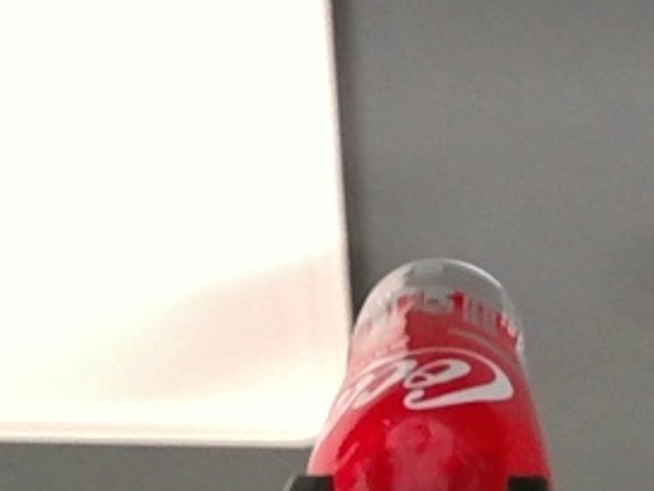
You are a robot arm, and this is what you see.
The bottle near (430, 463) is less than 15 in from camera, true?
yes
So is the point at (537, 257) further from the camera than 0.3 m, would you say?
yes
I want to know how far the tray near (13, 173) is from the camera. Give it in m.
0.496 m
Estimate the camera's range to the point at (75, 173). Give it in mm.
488 mm
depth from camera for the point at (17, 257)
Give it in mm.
507 mm
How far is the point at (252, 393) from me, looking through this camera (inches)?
19.6 in
